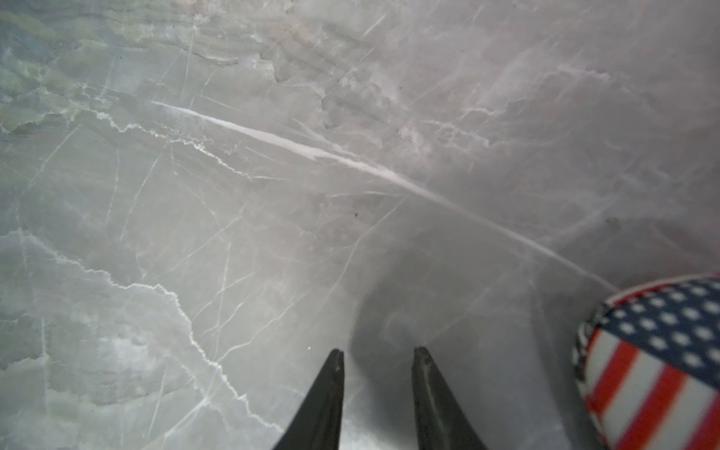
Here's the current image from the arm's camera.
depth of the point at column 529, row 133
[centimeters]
10.1 centimeters

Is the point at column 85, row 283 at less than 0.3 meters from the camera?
Yep

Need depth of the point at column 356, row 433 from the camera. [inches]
3.9 inches

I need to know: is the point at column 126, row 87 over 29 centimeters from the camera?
Nope

